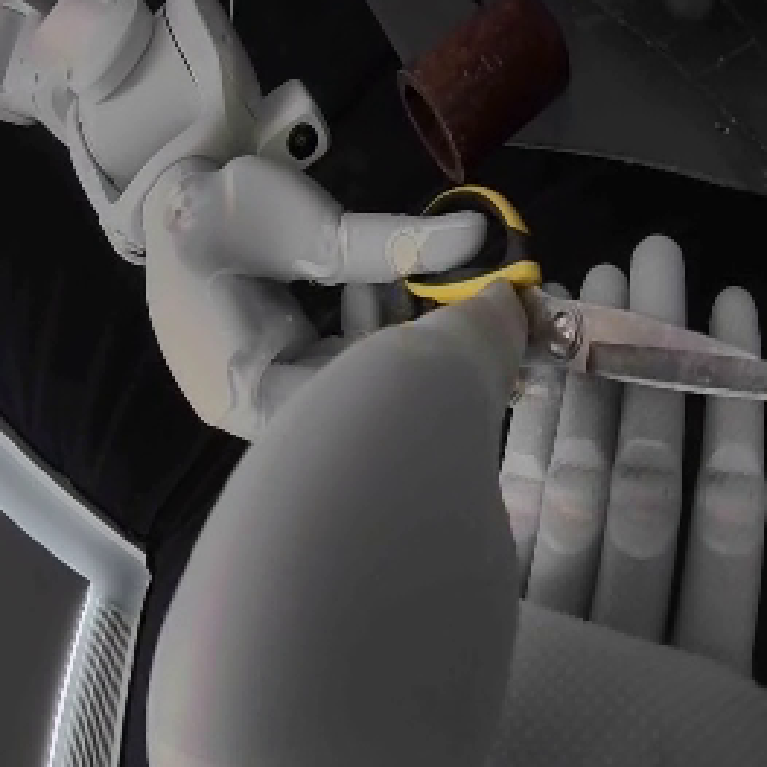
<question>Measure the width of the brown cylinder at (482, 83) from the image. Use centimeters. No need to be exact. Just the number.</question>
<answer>7</answer>
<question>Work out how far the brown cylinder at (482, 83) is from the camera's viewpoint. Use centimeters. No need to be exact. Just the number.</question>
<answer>23</answer>
